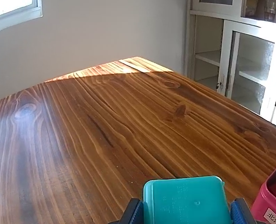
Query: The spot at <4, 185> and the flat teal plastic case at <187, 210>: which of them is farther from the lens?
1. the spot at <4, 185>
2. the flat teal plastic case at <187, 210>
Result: 1
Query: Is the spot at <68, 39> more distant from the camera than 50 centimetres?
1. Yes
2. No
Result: 1
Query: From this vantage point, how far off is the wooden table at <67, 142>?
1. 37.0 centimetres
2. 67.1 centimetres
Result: 1
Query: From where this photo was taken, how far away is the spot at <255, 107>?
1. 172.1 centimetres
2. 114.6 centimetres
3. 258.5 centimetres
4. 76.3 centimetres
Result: 2
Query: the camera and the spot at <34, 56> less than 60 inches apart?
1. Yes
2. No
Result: 1
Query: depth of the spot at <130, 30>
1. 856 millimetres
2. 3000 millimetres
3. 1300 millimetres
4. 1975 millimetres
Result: 3
